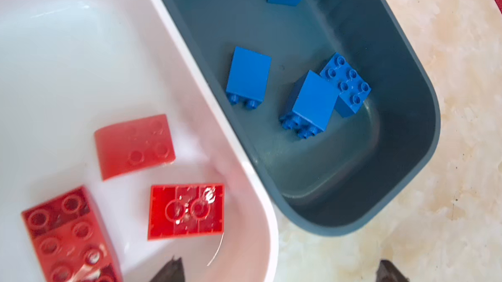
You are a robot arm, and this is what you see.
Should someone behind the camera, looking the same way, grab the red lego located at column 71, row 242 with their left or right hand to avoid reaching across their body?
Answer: left
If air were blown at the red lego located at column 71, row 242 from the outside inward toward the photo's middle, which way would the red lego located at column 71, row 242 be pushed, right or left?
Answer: right
